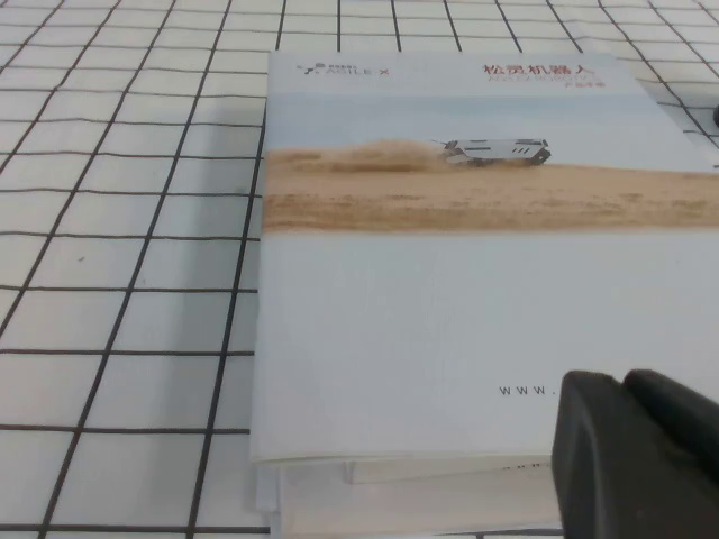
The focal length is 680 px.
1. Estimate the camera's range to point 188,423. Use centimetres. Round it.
26
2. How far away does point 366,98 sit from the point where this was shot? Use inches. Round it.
14
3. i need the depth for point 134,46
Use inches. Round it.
21
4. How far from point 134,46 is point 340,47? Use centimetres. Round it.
16
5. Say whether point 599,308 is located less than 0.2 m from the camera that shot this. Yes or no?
no
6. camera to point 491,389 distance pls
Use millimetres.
218
